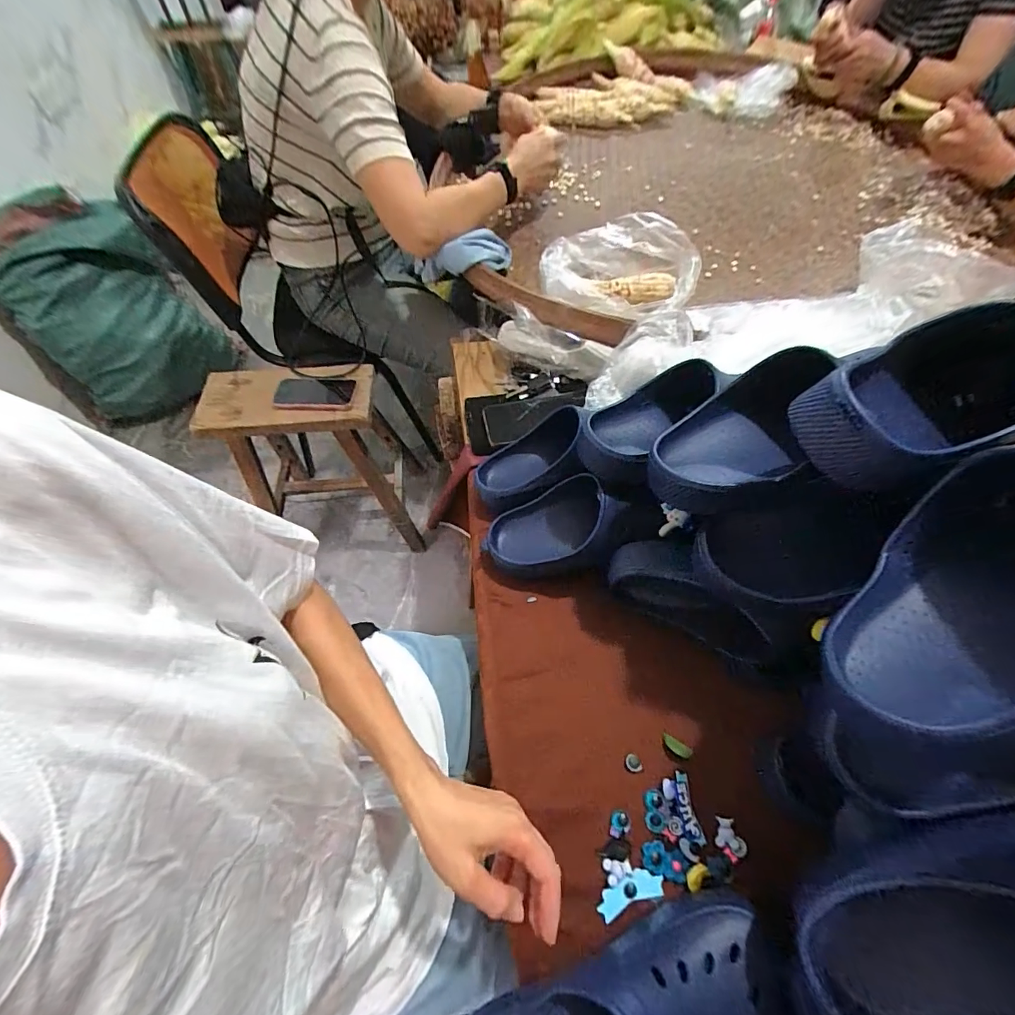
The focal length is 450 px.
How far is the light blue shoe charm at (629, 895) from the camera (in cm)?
40.4
